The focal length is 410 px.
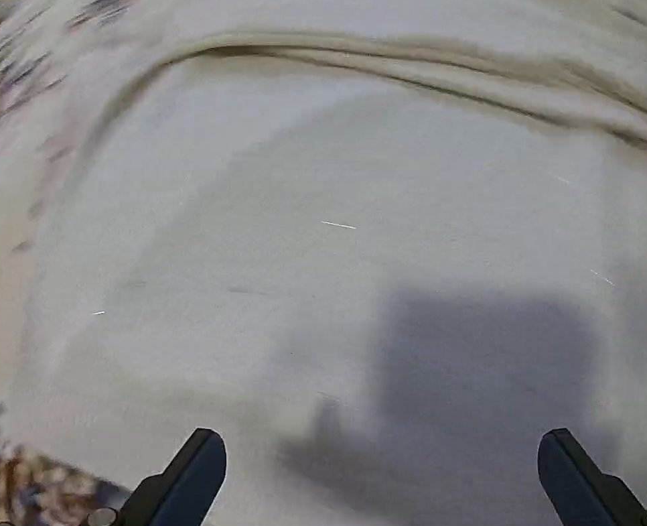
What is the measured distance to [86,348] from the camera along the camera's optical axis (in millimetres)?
219

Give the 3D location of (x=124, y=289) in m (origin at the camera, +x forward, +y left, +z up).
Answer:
(0.227, 0.121, -0.013)

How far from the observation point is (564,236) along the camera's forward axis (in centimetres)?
21.0

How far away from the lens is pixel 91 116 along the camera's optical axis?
30.7cm

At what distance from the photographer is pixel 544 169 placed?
0.223 metres

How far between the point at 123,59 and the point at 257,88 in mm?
177

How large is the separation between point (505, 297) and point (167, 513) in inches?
7.38

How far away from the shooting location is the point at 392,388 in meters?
0.192

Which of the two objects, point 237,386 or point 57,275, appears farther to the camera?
point 57,275

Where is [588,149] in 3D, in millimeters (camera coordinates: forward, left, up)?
(228, -175, 83)

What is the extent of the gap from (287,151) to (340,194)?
46mm

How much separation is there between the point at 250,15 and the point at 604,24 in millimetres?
319

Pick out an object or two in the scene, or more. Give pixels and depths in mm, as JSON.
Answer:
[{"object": "white garment", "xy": [350, 194], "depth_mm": 228}]

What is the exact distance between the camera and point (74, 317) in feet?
0.746

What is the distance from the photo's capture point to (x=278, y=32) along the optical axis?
11.46 inches

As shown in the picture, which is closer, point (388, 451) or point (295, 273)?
point (388, 451)

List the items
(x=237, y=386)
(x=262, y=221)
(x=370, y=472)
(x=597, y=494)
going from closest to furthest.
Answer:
(x=597, y=494), (x=370, y=472), (x=237, y=386), (x=262, y=221)

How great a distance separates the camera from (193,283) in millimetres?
221
